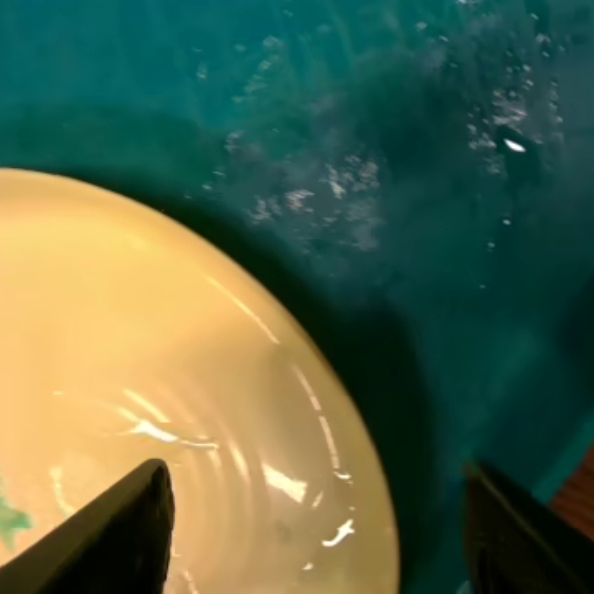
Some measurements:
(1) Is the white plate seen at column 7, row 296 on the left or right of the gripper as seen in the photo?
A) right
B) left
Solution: B) left
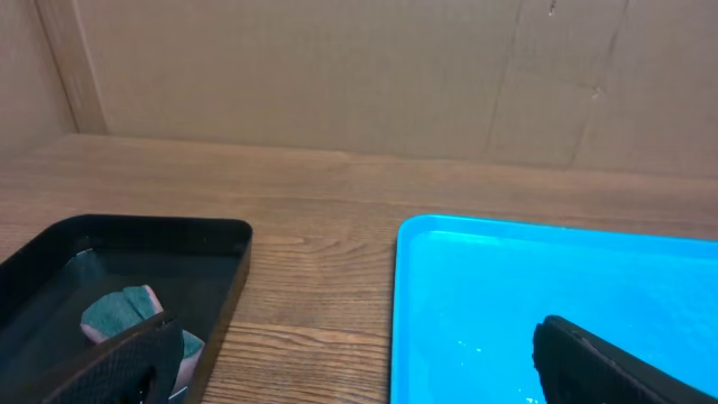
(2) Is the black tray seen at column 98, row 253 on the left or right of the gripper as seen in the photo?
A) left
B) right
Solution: A) left
